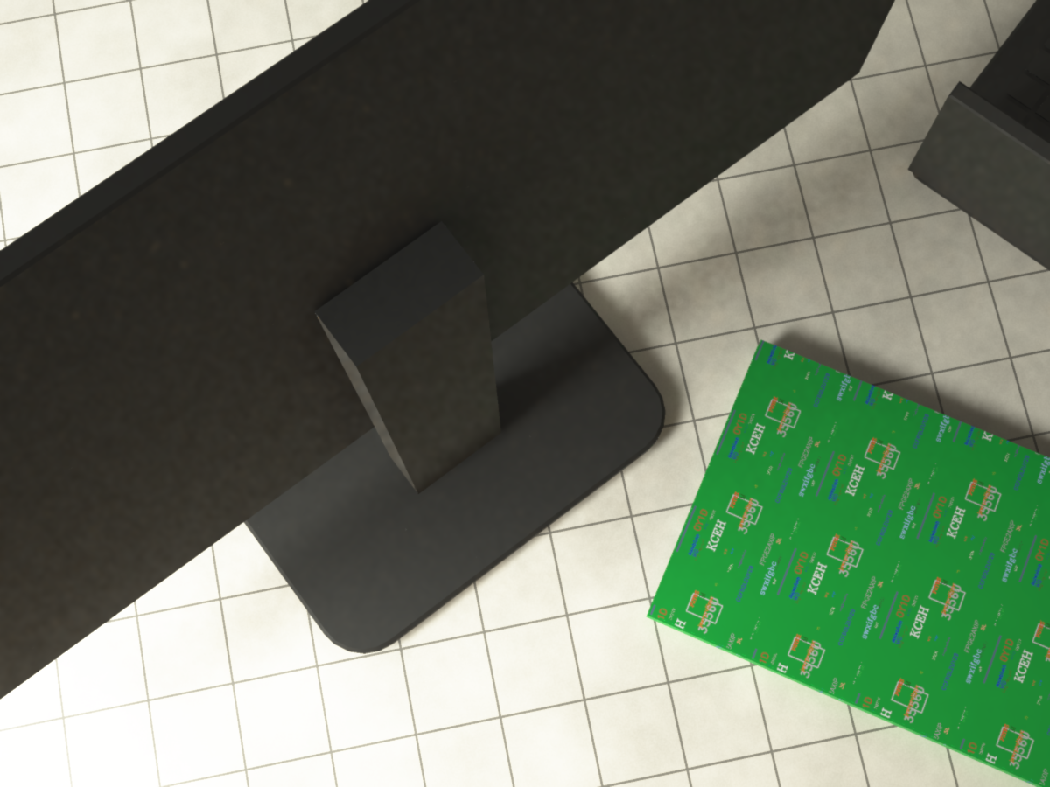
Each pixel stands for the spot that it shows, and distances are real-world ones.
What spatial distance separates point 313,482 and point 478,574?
10.1 cm

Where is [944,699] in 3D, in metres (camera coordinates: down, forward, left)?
(0.156, 0.723, -0.214)

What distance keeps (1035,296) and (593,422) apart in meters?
0.26

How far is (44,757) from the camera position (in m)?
0.73

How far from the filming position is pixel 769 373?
0.76 m

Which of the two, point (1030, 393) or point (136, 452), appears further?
point (1030, 393)

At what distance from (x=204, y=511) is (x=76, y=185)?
0.910 feet

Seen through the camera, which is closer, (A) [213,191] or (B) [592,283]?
(A) [213,191]

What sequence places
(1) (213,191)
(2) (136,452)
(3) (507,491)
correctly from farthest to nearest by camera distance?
1. (3) (507,491)
2. (2) (136,452)
3. (1) (213,191)

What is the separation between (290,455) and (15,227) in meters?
0.28

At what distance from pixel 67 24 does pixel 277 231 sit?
1.575 ft

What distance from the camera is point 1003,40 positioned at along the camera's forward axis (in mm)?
820

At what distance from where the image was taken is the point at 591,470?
0.75m

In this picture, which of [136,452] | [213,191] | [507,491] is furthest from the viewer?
[507,491]

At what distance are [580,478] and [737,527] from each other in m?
0.09

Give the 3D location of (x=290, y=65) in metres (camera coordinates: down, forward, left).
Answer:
(-0.082, 0.354, 0.059)

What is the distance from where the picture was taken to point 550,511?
2.455 ft

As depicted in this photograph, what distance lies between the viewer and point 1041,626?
731 mm

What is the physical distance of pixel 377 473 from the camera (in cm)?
75.3

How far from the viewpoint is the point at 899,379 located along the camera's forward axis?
30.47 inches

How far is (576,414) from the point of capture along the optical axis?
760 mm

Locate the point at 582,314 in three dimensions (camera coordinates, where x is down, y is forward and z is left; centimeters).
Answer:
(-4.3, 77.3, -3.1)
